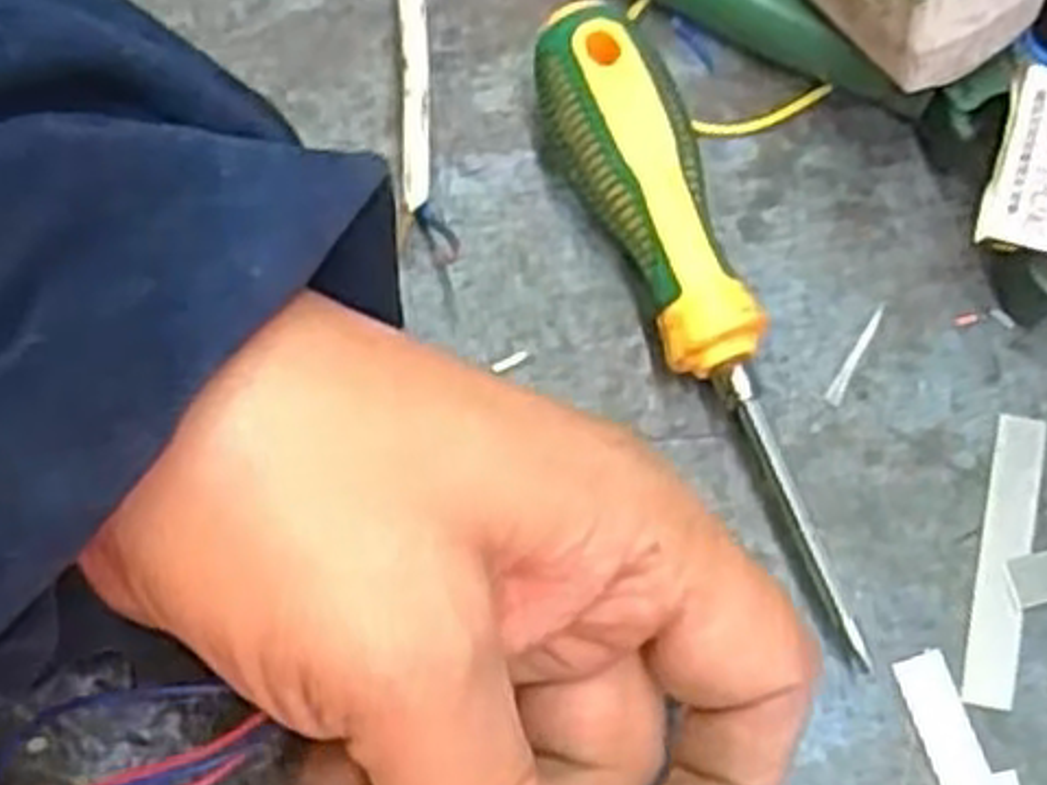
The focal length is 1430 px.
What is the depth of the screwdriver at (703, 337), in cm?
31.2
